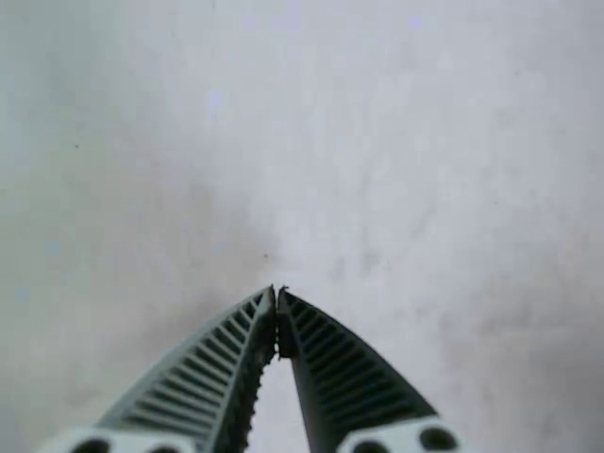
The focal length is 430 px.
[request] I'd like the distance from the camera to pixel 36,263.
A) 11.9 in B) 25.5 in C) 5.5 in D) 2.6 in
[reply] C
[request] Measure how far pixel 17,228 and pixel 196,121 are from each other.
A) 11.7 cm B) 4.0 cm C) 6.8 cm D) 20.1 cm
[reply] C
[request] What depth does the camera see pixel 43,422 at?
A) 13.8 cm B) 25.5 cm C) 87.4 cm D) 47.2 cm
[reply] A
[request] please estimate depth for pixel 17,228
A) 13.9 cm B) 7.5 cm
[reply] A
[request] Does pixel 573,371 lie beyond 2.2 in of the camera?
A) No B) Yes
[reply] B
